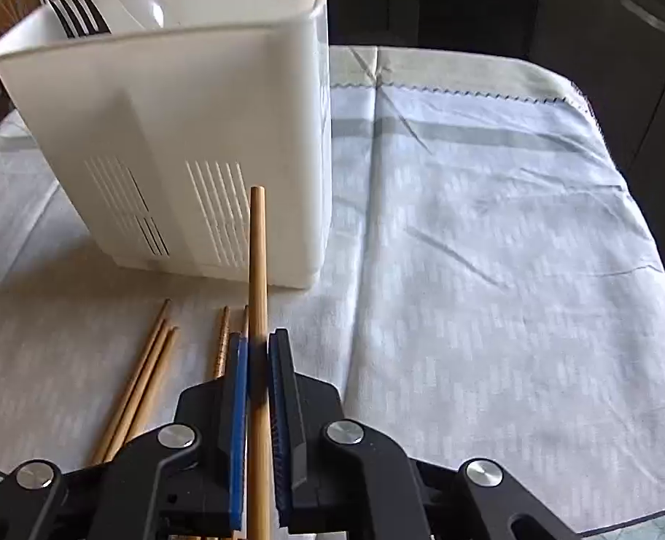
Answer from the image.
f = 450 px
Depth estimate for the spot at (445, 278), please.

roughly 9.9 inches

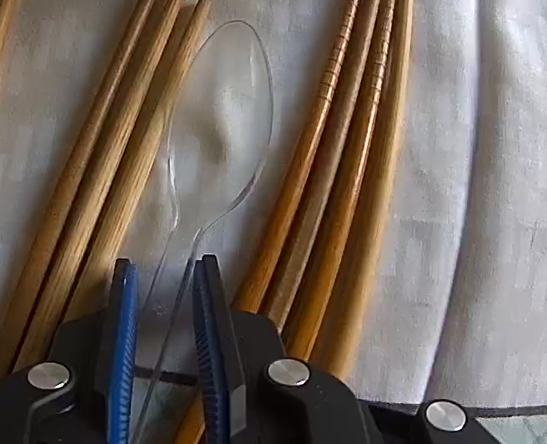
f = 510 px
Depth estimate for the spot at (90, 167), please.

roughly 5.1 inches

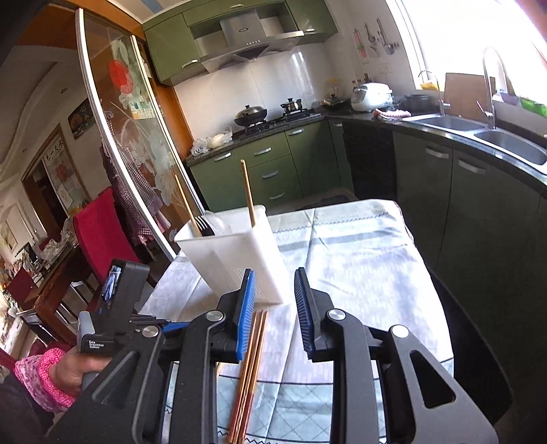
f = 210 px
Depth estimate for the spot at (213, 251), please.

roughly 11.2 inches

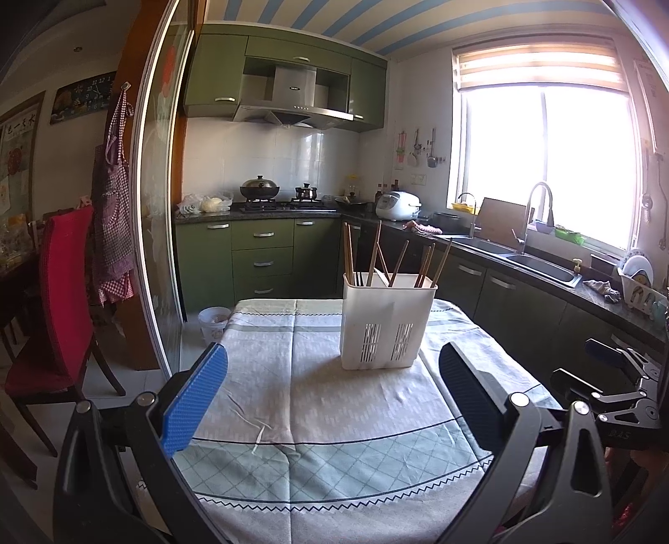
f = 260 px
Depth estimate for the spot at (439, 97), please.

roughly 61.8 inches

